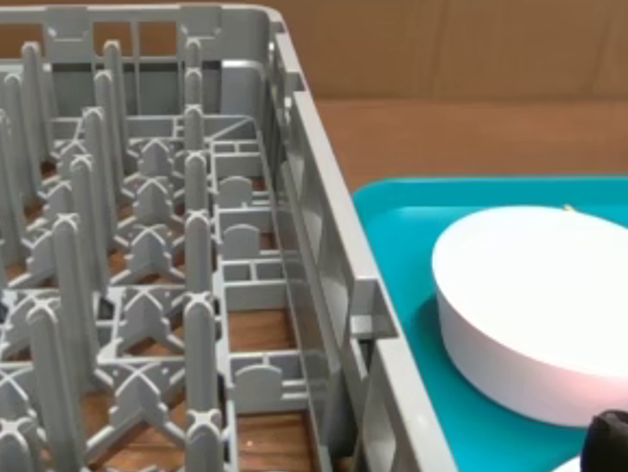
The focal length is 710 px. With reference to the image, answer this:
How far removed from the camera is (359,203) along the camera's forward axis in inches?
17.42

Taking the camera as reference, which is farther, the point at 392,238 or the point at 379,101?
the point at 379,101

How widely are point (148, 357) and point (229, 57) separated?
250 millimetres

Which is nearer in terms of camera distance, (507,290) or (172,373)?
(172,373)

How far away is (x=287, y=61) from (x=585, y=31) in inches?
13.26

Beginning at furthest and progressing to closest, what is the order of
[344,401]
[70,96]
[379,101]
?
1. [379,101]
2. [70,96]
3. [344,401]

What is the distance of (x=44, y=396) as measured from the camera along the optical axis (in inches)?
9.89

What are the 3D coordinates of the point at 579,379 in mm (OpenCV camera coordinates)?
(102, 55, 288)

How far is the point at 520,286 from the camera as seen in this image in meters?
0.386

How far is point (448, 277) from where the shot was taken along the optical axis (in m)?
0.341

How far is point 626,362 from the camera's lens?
0.350 metres

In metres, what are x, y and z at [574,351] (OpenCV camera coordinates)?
(0.125, 0.055, 0.359)

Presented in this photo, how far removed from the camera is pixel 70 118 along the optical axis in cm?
49.1

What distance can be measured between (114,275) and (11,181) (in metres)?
0.075

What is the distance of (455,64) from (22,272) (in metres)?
0.403

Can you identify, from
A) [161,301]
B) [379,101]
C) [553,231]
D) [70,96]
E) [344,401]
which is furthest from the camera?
[379,101]

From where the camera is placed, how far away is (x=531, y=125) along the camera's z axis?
0.592 meters

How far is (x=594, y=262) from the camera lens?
0.372 metres

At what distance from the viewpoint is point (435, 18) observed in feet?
1.919

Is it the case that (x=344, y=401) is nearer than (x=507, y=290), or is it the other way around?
(x=344, y=401)

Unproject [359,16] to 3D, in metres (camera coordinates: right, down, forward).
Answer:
(0.037, -0.181, 0.578)

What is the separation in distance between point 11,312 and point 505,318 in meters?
0.246

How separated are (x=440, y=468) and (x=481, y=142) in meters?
0.415
